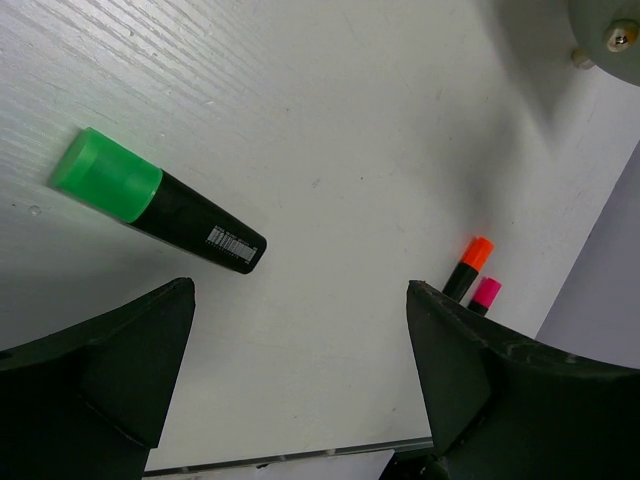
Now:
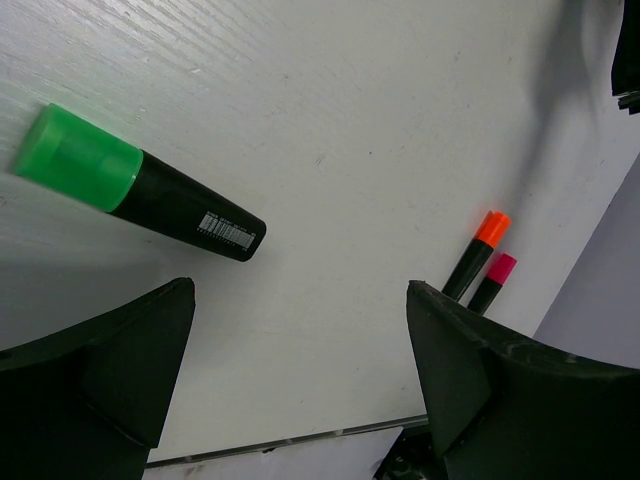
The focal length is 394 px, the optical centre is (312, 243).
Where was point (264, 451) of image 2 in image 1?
[258, 466]
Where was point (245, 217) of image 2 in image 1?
[248, 232]
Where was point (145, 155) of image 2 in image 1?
[164, 174]
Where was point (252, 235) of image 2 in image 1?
[254, 249]
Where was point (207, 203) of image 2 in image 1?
[215, 218]
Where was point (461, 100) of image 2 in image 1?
[444, 133]
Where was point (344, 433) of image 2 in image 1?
[336, 453]
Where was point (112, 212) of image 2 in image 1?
[133, 223]
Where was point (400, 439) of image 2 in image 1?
[392, 462]
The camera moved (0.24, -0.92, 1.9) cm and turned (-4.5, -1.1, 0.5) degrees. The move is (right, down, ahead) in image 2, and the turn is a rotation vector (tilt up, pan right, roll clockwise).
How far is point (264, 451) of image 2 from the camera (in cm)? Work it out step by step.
In image 1: (258, 466)
Lens distortion: small
With the camera's turn undone = (258, 466) rotated by (4.5, 1.1, -0.5) degrees = (269, 427)
Disparity in y = 427 - 451 = -24 px
Pixels from centre = 427 - 243 = 184 px
Depth = (focal length * move down - pixels from centre * move ahead) / disparity = (394 * (-0.92) - 184 * 1.9) / (-24) = (-362.48 - 349.6) / (-24) = -712.08 / (-24) = 29.7 cm
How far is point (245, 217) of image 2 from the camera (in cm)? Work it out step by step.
In image 1: (248, 232)
Lens distortion: small
With the camera's turn undone = (248, 232) rotated by (4.5, 1.1, -0.5) degrees = (255, 202)
Disparity in y = 202 - 217 = -15 px
Pixels from centre = 202 - 243 = -41 px
Depth = (focal length * move down - pixels from centre * move ahead) / disparity = (394 * (-0.92) - (-41) * 1.9) / (-15) = (-362.48 - (-77.9)) / (-15) = -284.58 / (-15) = 19.0 cm
